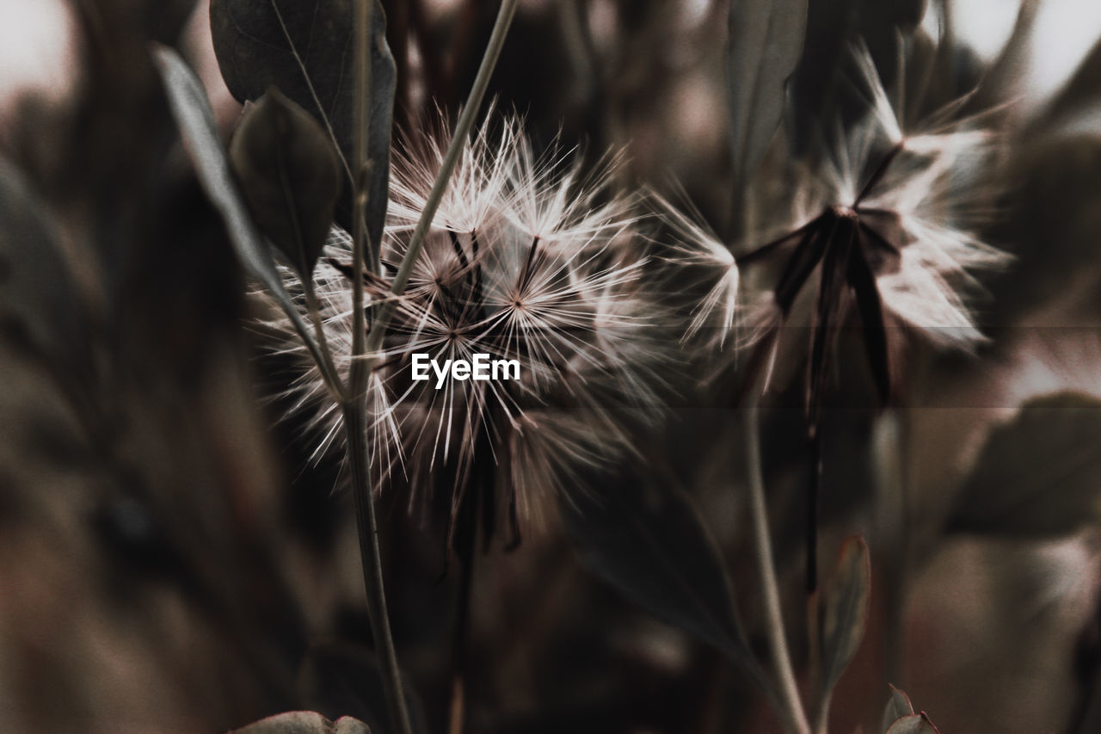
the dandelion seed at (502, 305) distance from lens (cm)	7.2
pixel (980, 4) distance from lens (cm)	8.0
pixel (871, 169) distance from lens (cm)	7.9
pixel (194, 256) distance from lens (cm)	7.9
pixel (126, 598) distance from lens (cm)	7.9
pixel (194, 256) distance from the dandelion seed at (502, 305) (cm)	3.2
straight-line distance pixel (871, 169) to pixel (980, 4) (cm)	2.0
